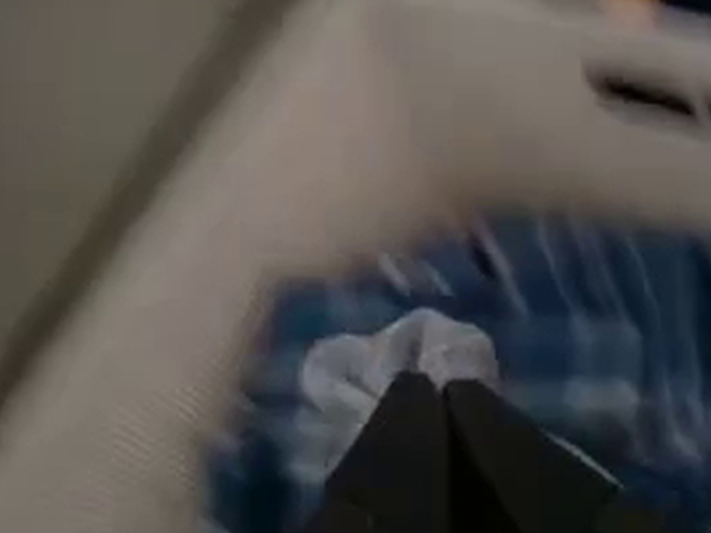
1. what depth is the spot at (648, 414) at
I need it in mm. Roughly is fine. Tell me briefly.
Estimated at 355 mm.
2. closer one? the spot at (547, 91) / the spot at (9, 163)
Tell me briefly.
The spot at (547, 91) is closer to the camera.
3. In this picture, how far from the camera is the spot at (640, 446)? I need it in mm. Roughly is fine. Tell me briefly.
Estimated at 355 mm.
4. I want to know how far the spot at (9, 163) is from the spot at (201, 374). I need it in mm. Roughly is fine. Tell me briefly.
I get 1575 mm.
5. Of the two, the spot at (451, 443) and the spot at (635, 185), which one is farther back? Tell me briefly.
The spot at (635, 185) is more distant.
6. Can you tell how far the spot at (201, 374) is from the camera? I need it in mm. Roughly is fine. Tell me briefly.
Estimated at 360 mm.
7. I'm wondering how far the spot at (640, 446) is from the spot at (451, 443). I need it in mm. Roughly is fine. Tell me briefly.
Looks like 295 mm.
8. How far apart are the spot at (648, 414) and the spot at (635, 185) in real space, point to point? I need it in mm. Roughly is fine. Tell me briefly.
Somewhere around 105 mm.
